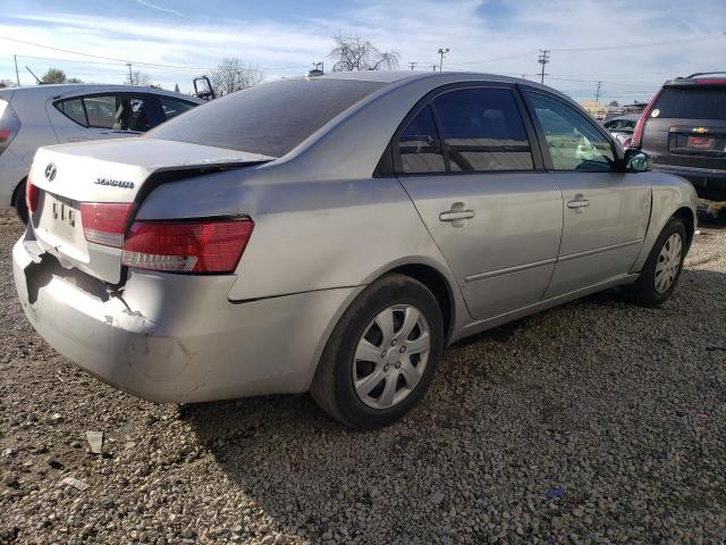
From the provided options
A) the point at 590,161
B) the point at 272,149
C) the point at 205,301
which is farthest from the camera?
the point at 590,161

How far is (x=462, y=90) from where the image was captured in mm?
3021

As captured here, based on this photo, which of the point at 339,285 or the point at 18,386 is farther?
the point at 18,386

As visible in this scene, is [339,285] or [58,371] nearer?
[339,285]

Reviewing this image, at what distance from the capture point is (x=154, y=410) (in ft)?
9.20

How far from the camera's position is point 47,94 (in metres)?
6.17

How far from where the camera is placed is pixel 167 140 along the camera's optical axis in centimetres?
286

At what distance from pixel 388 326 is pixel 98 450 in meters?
1.33

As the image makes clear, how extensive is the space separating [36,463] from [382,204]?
174 centimetres

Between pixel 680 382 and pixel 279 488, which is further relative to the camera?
pixel 680 382

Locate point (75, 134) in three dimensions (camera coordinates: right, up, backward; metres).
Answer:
(-3.02, 1.45, -6.24)

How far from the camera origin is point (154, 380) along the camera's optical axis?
207 cm

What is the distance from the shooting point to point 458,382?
3.20 m

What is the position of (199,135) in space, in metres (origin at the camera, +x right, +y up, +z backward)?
(-0.78, 0.65, -2.83)

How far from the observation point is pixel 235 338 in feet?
6.88

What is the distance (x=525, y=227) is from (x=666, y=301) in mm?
2297

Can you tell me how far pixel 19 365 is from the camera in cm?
321

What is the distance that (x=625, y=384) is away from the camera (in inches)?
127

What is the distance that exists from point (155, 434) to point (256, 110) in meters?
1.58

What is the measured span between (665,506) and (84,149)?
2.77m

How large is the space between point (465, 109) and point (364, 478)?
1.84m

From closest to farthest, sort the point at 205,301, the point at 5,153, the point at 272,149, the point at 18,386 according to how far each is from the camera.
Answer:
1. the point at 205,301
2. the point at 272,149
3. the point at 18,386
4. the point at 5,153

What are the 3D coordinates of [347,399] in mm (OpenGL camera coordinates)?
(-64, -532, -2496)
